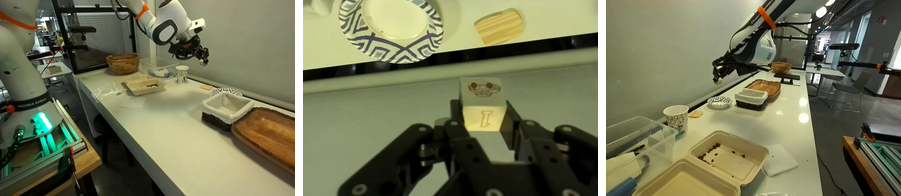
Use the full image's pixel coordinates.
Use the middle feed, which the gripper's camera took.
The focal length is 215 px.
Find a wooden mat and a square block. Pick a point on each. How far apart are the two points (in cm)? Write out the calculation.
Wooden mat: at (499, 27), depth ≈ 34.3 cm
Square block: at (484, 119), depth ≈ 15.4 cm
Gap in the image plane ≈ 13.8 cm
Depth gap = 34.3 - 15.4 = 18.9 cm
Distance = √(gap in the image plane² + depth gap²) = √(13.8² + 18.9²) = 23.4 cm
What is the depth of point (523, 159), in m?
0.111
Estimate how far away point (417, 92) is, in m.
0.473
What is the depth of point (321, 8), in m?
0.220
